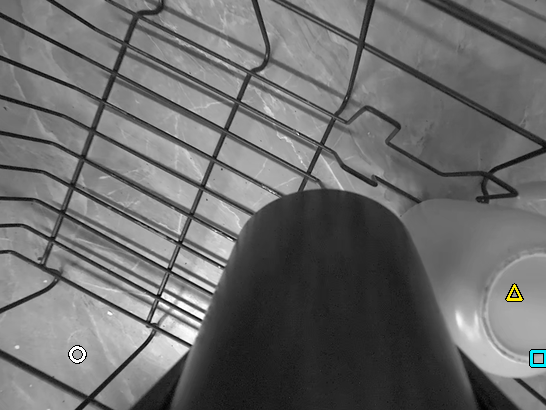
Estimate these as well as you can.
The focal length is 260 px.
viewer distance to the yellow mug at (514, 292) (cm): 10.2
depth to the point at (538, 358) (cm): 10.0
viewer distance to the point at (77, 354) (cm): 30.2
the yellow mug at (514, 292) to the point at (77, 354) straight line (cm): 37.7
